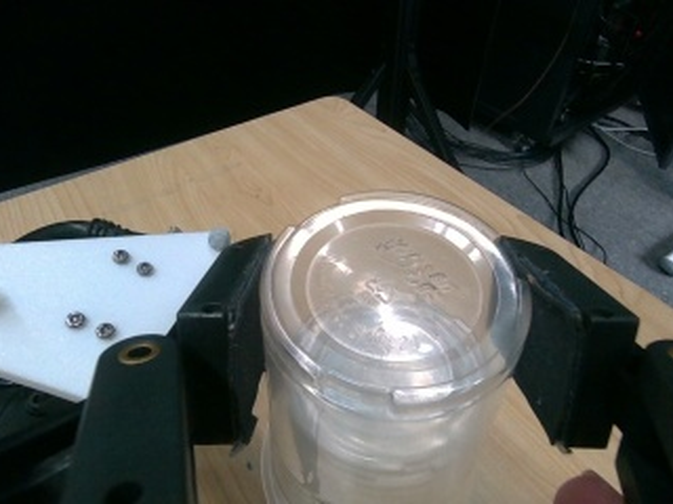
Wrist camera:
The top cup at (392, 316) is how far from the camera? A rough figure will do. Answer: The range from the camera to the top cup at (392, 316) is 0.08 m.
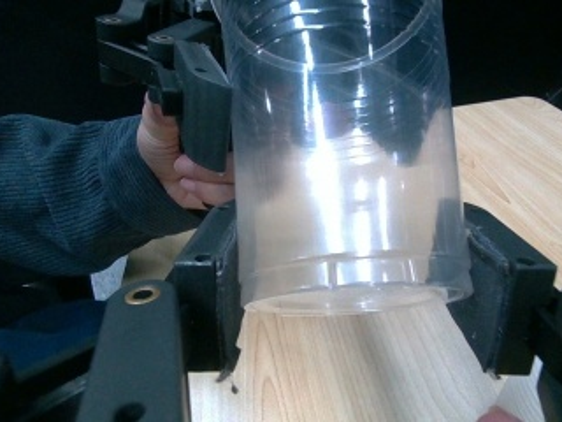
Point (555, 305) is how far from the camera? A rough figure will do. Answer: The range from the camera to point (555, 305) is 0.07 m.
